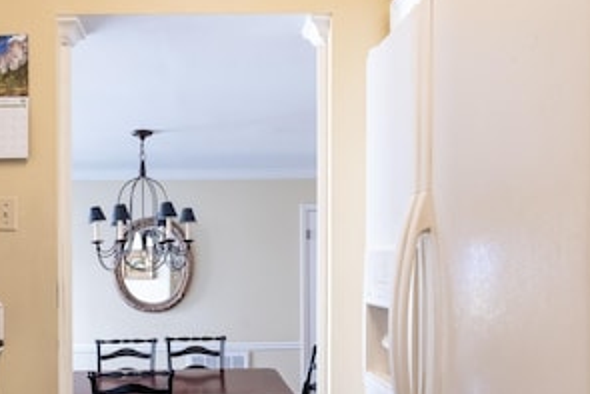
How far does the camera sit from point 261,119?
13.6 ft

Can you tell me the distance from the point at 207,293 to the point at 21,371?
4.13 m

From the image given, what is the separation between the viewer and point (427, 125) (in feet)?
4.32

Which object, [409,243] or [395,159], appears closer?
[409,243]

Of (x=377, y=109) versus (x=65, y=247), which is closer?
(x=377, y=109)

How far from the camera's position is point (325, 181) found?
2185 mm

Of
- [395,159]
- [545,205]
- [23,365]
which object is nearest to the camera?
[545,205]

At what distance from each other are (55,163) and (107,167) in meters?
3.79

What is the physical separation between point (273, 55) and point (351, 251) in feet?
3.91

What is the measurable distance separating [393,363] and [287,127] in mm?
3212

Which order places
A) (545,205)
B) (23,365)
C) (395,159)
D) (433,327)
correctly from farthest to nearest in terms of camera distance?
(23,365)
(395,159)
(433,327)
(545,205)

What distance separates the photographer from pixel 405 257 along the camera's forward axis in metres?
1.27

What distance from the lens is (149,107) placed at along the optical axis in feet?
12.4

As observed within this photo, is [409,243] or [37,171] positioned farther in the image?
[37,171]

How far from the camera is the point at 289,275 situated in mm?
6245

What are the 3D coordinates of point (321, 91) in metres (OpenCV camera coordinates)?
(0.08, -0.36, 2.22)

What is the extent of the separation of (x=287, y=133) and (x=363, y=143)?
8.05 ft

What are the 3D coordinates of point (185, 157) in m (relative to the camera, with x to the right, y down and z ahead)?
(-0.98, -0.34, 5.37)

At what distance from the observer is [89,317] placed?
5.91 meters

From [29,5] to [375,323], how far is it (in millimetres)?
1553

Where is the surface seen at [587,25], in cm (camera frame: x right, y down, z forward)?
(37, -22, 85)

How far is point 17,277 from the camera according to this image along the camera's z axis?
6.52 feet

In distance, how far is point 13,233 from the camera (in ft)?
6.55
